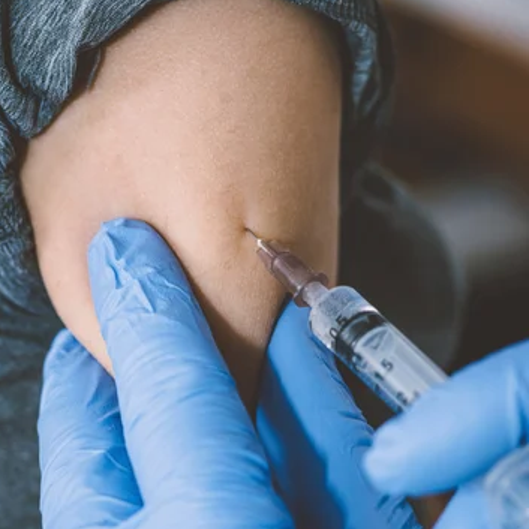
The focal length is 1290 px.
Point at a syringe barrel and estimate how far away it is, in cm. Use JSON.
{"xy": [370, 345], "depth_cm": 24.6}
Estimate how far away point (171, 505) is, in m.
0.24
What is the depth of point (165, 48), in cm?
26.7
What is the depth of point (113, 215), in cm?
27.5
